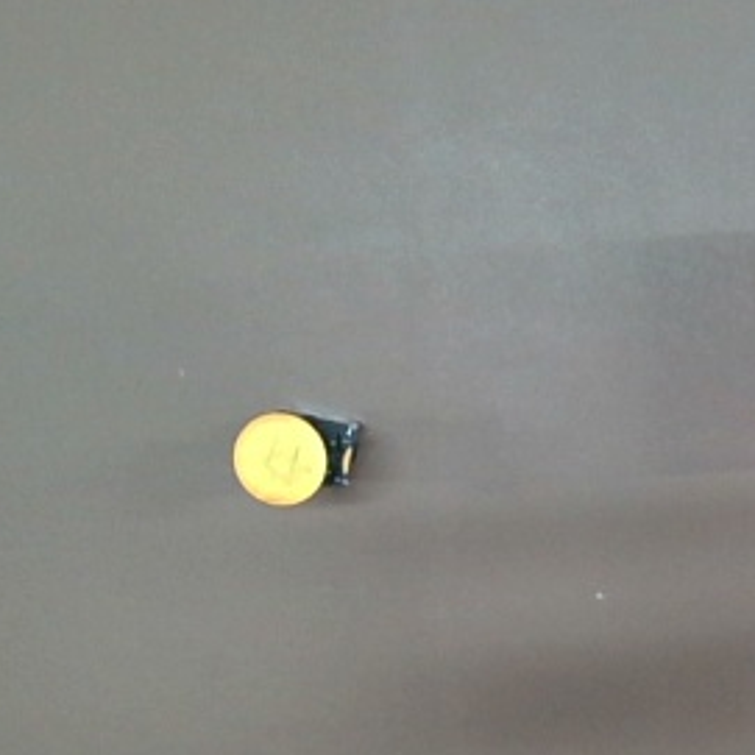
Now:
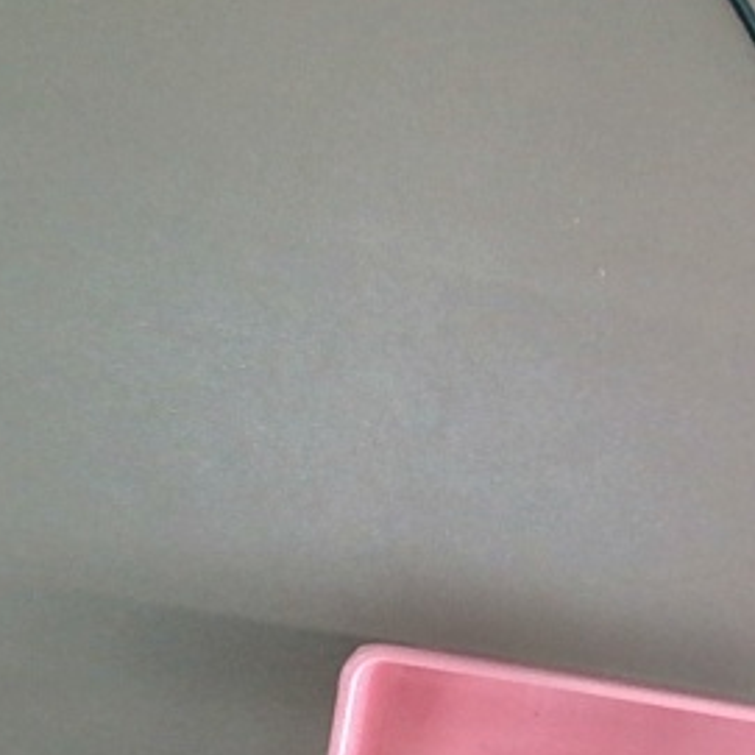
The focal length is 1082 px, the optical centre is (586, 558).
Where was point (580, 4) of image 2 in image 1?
out of view
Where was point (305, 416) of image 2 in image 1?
[710, 101]
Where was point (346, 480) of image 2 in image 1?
[742, 133]
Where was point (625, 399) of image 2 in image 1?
out of view
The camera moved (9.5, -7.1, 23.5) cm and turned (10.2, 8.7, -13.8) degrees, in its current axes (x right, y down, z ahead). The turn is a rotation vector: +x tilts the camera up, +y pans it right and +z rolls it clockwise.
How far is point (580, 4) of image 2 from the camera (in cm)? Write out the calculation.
In image 1: out of view, so can't triangulate
Depth by eye ~ 30.3 cm
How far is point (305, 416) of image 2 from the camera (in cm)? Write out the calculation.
In image 1: (710, 101)
Lens distortion: small
Corrected for the turn = (710, 101) rotated by (-10.2, -8.7, 13.8) degrees = (620, 337)
Shift in x = 620 - 305 = 315 px
Pixels from centre = 620 - 586 = 34 px
Depth = (focal length * move right - pixels from centre * move ahead) / shift = (1082 * 9.5 - 34 * 23.5) / 315 = (10279 - 799) / 315 = 9480 / 315 = 30.1 cm
